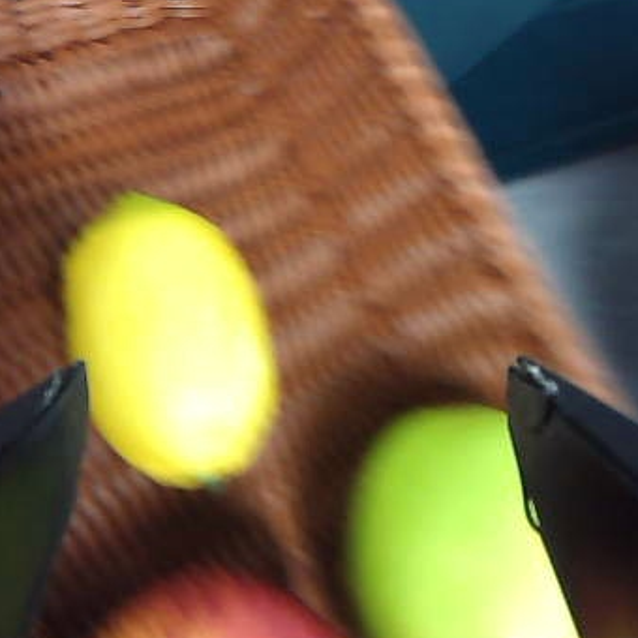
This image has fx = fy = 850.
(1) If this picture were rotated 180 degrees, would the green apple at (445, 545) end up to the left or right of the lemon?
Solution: Left
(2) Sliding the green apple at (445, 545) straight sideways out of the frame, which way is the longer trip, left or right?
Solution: Left
